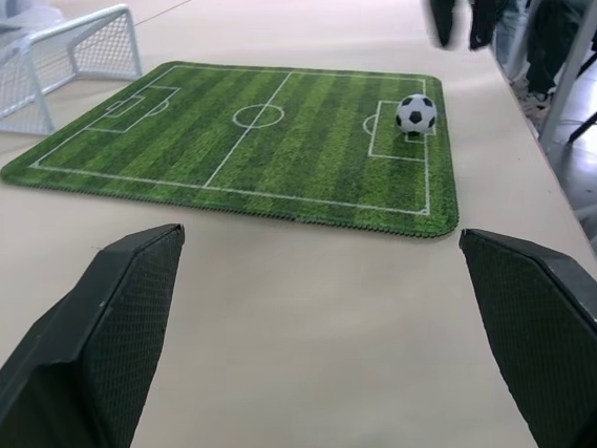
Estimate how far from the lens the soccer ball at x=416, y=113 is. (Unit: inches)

9.0 in

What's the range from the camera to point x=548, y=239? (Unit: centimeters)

16.4 cm

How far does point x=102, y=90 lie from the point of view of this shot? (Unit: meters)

0.315 m

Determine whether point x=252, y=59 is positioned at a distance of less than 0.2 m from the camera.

No

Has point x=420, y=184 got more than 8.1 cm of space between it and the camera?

Yes

